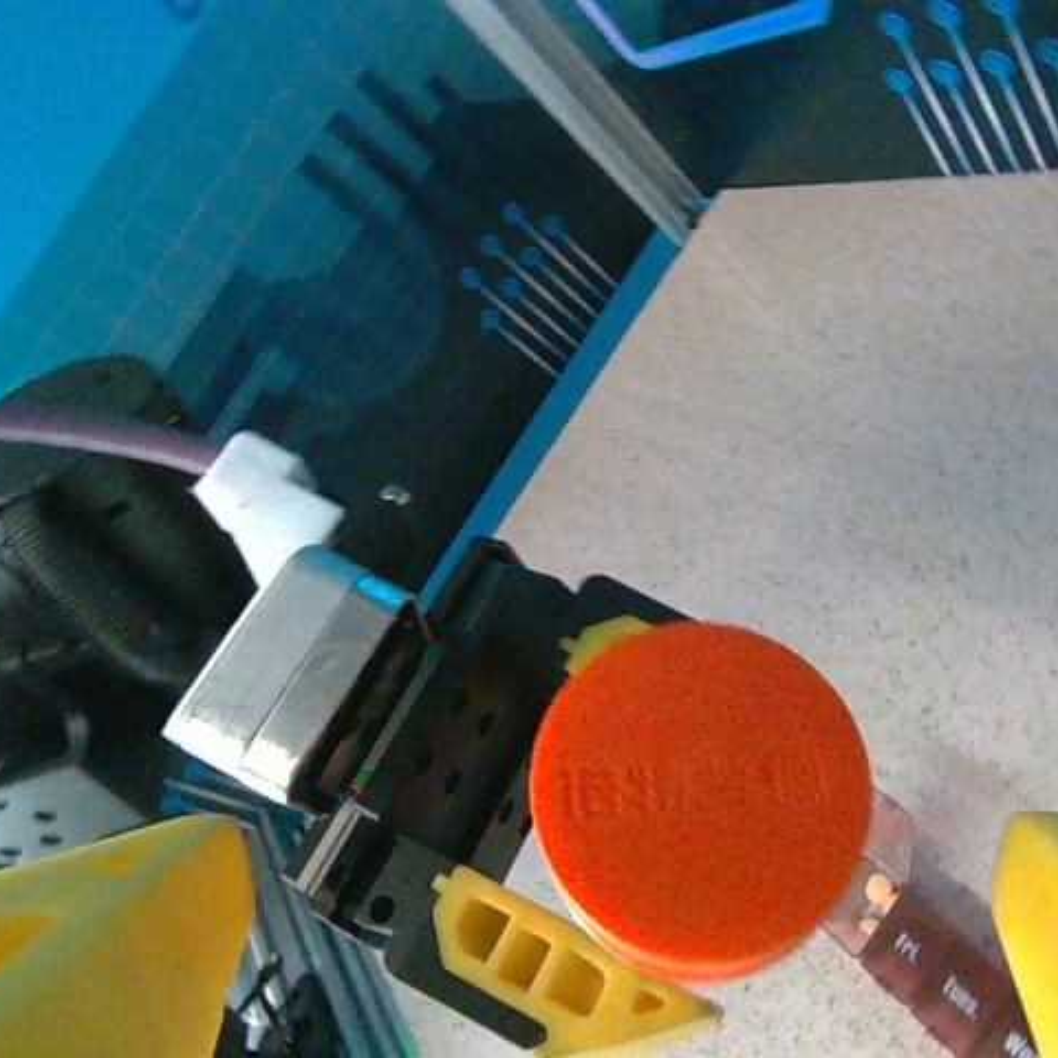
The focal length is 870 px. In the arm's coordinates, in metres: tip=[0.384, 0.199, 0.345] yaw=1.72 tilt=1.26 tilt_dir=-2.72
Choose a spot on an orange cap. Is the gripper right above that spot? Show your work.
Orange cap: pixel (699, 761)
Where the gripper would land: (776, 925)
Offset right in the image: about -0.006 m
Offset up in the image: about 0.022 m
Image right, in the arm's axes = (cos(yaw), sin(yaw)) = (cos(1.72), sin(1.72)) = (-0.149, 0.989)
Image up, in the arm's axes = (-sin(yaw), cos(yaw)) = (-0.989, -0.149)
Move = offset right * image right + offset up * image up = -0.006 * (-0.149, 0.989) + 0.022 * (-0.989, -0.149) = (-0.021, -0.009) m
Goal = tip + move = (0.384, 0.199) + (-0.021, -0.009) = (0.363, 0.190) m
Length of the move = sqrt((-0.021)^2 + (-0.009)^2) = 0.023 m
Lined up (within 0.02 m)? 0.023 >= 0.02, so no
